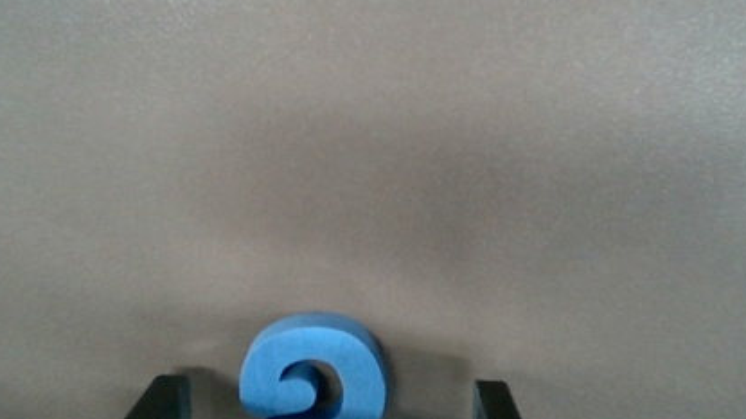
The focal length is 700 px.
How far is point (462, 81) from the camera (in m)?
0.15
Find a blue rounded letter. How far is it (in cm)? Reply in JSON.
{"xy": [315, 383], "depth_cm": 15.4}
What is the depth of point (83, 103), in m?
0.15
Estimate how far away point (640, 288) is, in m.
0.16
